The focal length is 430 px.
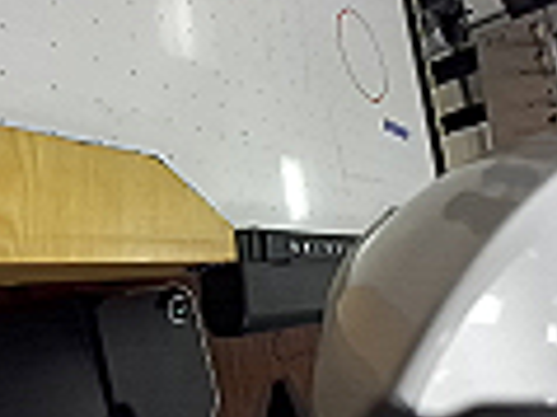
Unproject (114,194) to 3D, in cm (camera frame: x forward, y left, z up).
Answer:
(22.5, 8.9, 0.8)

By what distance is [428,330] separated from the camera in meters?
0.10

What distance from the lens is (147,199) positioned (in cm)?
24.0

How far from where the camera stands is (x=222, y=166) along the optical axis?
31.9 centimetres

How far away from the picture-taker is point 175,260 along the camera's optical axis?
24.8 centimetres

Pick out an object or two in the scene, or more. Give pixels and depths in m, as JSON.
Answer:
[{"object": "smooth white rounded bowl-like form", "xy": [507, 297], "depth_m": 0.153}]

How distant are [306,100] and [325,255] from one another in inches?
6.83

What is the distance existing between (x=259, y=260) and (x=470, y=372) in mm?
168

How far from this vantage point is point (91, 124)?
9.25 inches

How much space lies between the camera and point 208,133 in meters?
0.31

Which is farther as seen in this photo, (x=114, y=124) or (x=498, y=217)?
(x=114, y=124)

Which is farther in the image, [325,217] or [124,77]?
[325,217]

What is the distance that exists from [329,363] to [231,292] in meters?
0.17

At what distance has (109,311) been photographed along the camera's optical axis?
2.448ft

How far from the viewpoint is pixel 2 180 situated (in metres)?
0.18

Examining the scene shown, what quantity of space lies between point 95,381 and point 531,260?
0.75m

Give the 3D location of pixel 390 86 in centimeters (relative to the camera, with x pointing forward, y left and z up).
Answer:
(61.8, -15.8, 17.3)

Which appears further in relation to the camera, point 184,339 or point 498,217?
point 184,339
